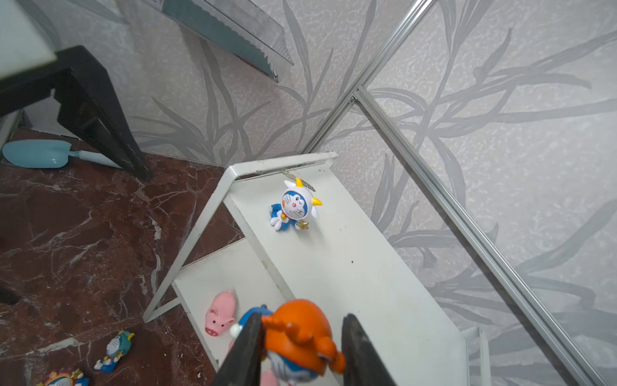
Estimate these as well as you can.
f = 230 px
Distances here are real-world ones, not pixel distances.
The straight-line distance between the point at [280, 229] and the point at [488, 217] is 49.9 cm.
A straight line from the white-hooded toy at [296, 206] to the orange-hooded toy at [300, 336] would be 11.8 cm long.
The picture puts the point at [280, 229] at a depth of 21.4 cm.
